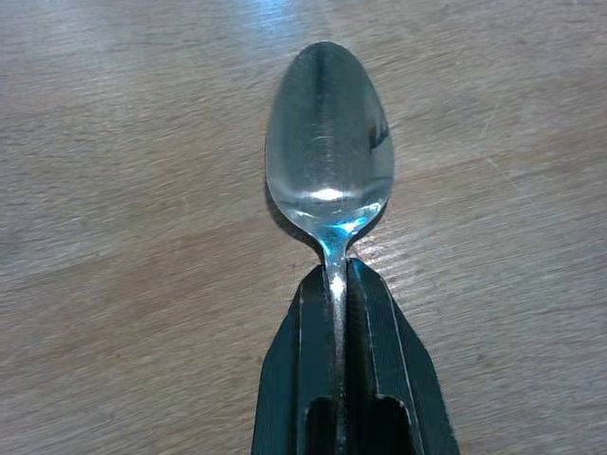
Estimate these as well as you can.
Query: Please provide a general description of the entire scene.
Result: A shiny metal spoon lies on a brown, wood-grained surface, with its bowl pointing towards the top of the photo. Dark gripper fingers extend from the bottom edge on either side of the spoon's handle. Light reflects off both the spoon and the surface.
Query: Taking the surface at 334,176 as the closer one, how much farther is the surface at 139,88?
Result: Approx. 3.3 cm
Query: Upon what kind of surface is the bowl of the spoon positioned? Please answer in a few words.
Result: On a wood-grained surface.
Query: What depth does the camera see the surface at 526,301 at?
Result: Approx. 10.0 cm
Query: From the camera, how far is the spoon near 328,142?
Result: Approx. 10.6 cm
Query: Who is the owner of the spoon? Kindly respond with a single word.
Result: Indeterminable.
